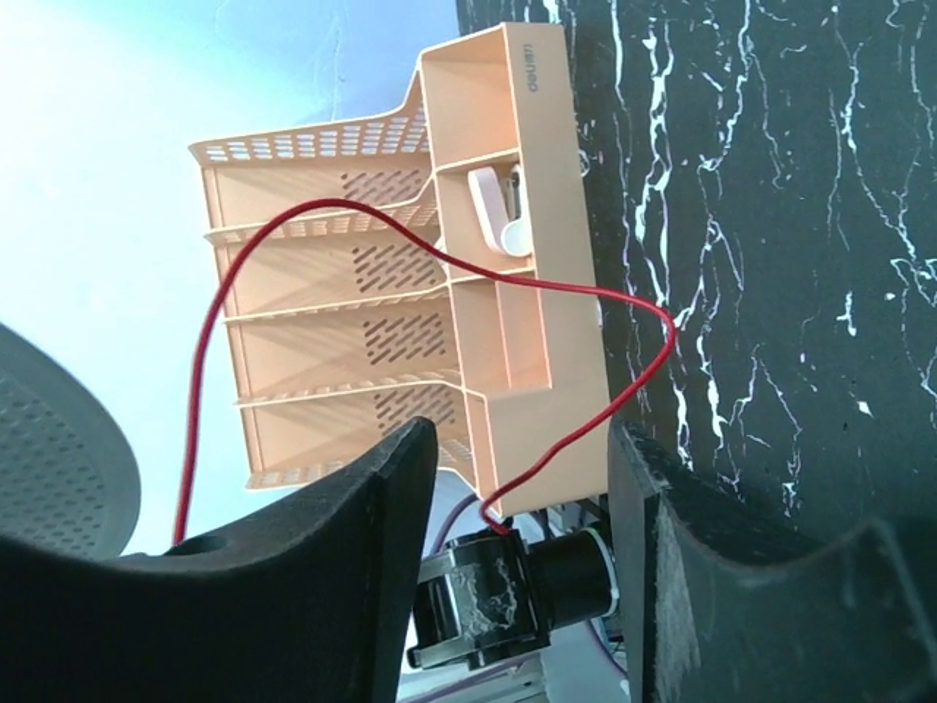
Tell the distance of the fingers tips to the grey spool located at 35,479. Approximately 0.113 m.
